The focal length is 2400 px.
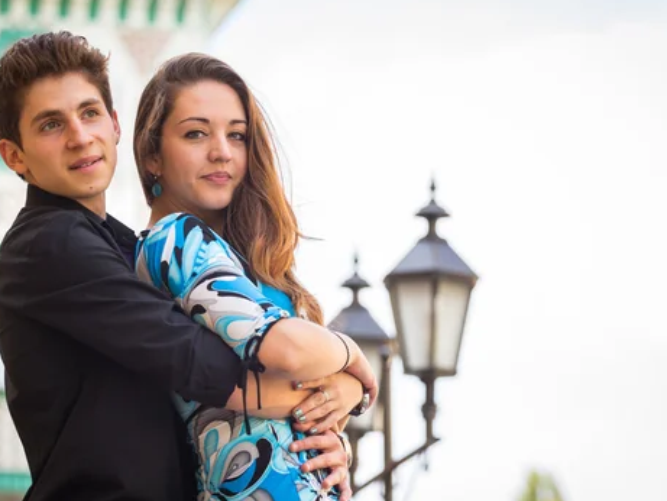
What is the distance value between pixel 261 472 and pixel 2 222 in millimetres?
22699

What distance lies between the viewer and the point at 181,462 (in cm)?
449

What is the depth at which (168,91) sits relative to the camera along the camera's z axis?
505 cm

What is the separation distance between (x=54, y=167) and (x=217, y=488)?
0.71m

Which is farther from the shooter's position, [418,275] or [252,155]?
[418,275]

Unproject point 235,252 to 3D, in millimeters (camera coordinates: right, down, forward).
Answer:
(-195, 4, 4761)

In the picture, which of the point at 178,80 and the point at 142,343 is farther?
the point at 178,80

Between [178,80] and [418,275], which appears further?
[418,275]

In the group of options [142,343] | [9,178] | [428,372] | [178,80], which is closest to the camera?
[142,343]

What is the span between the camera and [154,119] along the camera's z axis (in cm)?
504

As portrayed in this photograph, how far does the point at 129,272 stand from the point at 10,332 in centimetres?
31

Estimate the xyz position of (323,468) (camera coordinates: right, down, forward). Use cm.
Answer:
(-2, 41, 455)

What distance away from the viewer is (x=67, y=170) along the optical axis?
4635 mm

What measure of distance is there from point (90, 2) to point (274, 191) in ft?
73.8

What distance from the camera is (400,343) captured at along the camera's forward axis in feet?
35.9

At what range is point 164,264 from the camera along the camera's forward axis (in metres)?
4.54

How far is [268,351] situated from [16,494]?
71.4ft

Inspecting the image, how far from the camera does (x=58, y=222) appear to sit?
448cm

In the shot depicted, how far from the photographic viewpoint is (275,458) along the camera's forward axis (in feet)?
14.6

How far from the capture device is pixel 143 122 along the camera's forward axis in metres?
5.12

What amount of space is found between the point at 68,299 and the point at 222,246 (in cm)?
36

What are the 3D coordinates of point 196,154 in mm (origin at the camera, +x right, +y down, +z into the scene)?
(-283, -198, 4951)

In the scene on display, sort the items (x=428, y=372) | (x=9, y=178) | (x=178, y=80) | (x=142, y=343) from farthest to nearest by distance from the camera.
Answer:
1. (x=9, y=178)
2. (x=428, y=372)
3. (x=178, y=80)
4. (x=142, y=343)
